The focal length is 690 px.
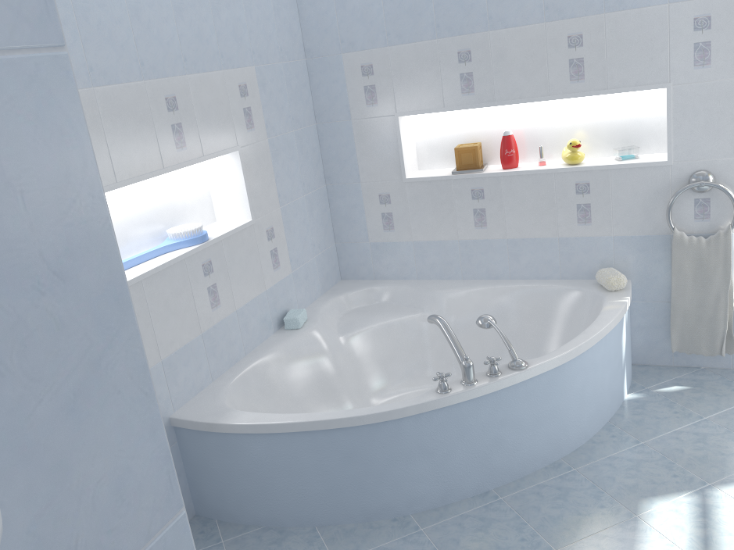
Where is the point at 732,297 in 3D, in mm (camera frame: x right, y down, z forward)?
(1647, 100, 3135)

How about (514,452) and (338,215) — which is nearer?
(514,452)

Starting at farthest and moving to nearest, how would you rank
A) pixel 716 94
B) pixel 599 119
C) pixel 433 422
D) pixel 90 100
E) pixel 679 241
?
1. pixel 599 119
2. pixel 679 241
3. pixel 716 94
4. pixel 433 422
5. pixel 90 100

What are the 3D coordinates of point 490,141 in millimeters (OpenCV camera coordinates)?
(634, -684, 3556)

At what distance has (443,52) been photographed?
10.9ft

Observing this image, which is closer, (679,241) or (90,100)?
(90,100)

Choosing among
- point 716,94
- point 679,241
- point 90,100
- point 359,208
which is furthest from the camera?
point 359,208

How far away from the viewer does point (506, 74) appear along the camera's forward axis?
3229 mm

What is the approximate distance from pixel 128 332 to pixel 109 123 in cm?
209

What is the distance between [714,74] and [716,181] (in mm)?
456

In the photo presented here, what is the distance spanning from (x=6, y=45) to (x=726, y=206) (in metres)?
3.21

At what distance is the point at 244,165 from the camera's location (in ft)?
10.1

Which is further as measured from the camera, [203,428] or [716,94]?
[716,94]

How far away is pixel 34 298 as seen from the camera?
401 mm

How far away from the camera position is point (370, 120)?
11.7 feet

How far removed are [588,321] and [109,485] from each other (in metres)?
3.05

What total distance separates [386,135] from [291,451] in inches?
69.3

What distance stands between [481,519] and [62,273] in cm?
234

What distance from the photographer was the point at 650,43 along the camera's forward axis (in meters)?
2.95

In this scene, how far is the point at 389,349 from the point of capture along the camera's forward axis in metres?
3.48

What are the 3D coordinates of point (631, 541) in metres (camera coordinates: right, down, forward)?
(0.87, 0.88, 2.29)

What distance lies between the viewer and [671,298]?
3209 mm

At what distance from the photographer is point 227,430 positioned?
2.52 meters
